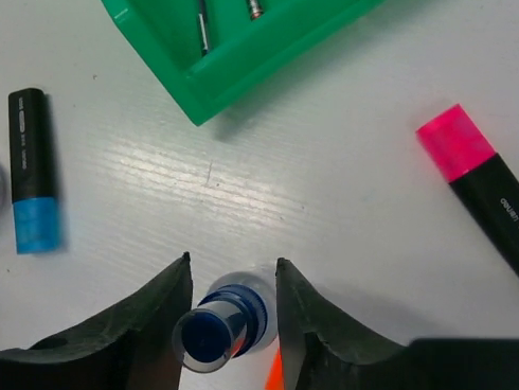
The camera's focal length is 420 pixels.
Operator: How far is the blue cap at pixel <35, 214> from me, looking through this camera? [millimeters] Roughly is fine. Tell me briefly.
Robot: The depth is 250 mm.
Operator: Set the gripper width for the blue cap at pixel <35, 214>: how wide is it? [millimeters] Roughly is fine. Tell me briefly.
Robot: Around 27 mm across.
